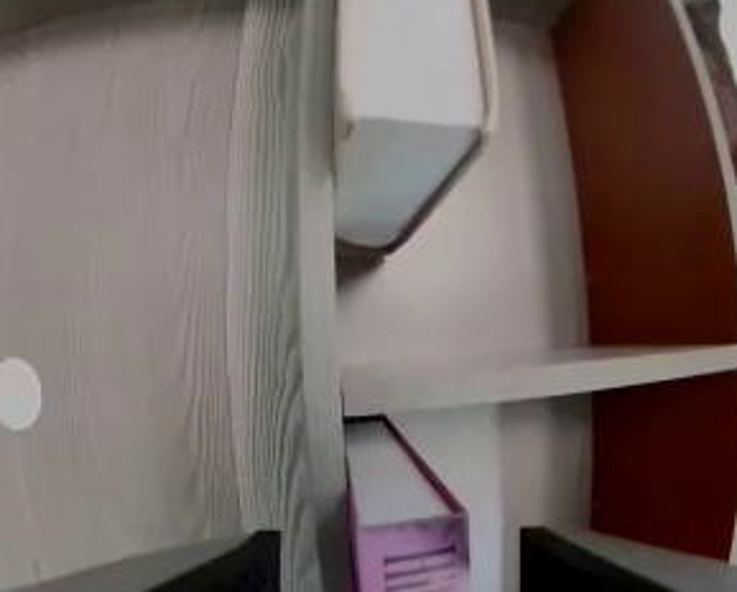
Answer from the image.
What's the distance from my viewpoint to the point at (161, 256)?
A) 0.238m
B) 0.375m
A
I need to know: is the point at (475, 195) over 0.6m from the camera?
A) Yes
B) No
B
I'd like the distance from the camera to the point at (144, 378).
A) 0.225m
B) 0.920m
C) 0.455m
A
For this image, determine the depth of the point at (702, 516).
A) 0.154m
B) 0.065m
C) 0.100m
A
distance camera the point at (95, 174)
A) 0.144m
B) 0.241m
B
